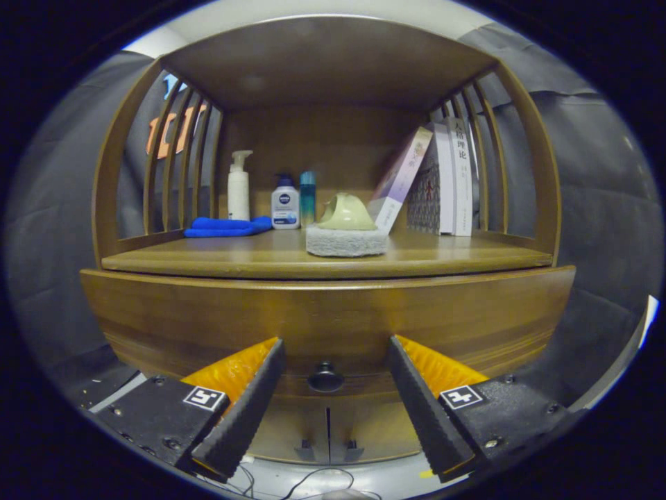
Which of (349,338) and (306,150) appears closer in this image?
(349,338)

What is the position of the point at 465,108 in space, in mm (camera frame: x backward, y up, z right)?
(-297, 333, 267)

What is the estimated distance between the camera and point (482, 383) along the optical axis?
0.201ft

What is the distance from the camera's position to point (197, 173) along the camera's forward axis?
37.1 centimetres

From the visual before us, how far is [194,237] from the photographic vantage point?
34.2 cm

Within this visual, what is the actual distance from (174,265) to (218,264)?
45mm

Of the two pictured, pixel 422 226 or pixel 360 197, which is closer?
pixel 422 226

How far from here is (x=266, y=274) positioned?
154 mm

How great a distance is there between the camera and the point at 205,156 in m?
0.423

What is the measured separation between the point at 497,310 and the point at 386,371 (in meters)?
0.111

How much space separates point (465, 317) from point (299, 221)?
1.304ft

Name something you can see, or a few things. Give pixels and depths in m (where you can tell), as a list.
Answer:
- blue cloth (227, 226): 0.359 m
- small dark round knob (325, 377)
- countertop (442, 260): 0.160 m
- white pump bottle (238, 186): 0.408 m
- slim teal bottle (307, 190): 0.454 m

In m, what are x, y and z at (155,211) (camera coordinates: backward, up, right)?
(-0.267, 0.072, -0.284)

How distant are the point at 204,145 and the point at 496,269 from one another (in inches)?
21.64

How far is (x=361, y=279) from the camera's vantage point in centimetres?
15.5

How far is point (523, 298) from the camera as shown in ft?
0.471

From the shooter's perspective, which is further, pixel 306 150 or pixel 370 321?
pixel 306 150

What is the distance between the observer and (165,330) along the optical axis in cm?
13.7
